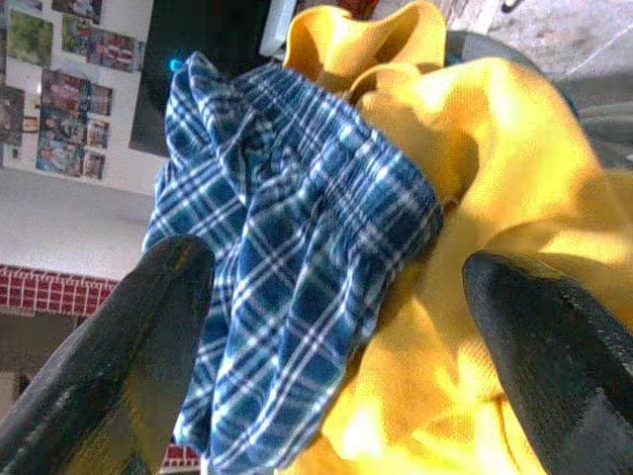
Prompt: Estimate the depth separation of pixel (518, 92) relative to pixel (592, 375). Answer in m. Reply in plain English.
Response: 0.053 metres farther.

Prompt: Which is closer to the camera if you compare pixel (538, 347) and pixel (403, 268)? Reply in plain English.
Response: Pixel (538, 347) is nearer the lens.

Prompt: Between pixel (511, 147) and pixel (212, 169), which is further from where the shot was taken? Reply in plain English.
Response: Pixel (212, 169) is deeper.

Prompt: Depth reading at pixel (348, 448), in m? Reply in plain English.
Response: It's roughly 0.122 metres from the lens.

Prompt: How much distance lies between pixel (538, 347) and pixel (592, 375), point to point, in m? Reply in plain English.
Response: Straight line: 0.014 metres.

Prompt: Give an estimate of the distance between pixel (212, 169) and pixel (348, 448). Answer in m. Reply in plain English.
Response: I'd say 0.124 metres.

